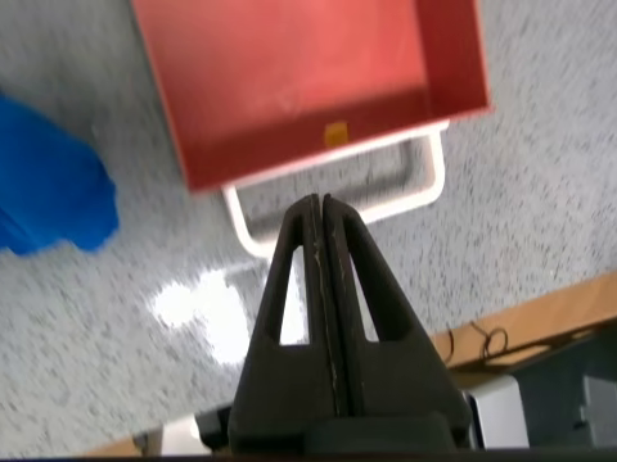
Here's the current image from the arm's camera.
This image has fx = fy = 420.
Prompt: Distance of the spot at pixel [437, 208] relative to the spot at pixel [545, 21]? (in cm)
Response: ~17.6 cm

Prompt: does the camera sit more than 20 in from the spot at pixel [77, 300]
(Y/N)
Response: N

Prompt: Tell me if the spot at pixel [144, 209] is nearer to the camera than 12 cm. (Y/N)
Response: N

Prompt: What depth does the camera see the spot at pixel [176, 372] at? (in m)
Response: ~0.283 m

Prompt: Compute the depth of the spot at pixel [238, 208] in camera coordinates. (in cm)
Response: ~26.4 cm

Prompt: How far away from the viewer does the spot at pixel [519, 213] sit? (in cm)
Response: ~36.1 cm

